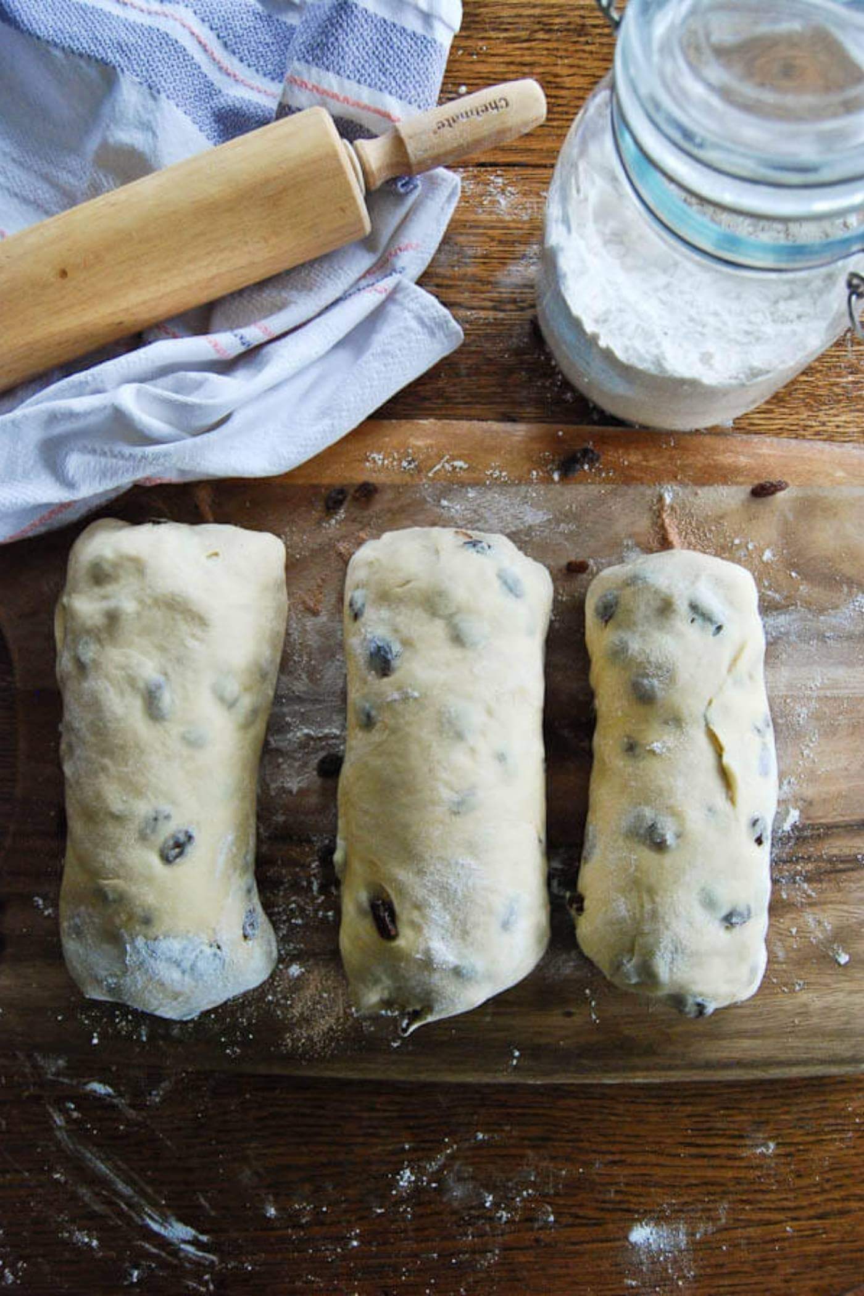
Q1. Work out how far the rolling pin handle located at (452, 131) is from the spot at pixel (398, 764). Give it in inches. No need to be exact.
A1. roughly 11 inches

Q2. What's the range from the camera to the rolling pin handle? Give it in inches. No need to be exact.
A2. Somewhere near 25 inches.

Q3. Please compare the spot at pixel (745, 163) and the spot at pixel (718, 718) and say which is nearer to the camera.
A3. Pretty sure it's the spot at pixel (745, 163).

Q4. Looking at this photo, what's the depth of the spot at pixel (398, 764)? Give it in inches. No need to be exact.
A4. Roughly 24 inches from the viewpoint.

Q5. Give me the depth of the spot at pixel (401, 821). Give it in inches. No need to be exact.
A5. About 24 inches from the camera.

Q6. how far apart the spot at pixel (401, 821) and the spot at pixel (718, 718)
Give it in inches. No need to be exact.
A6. Around 6 inches.

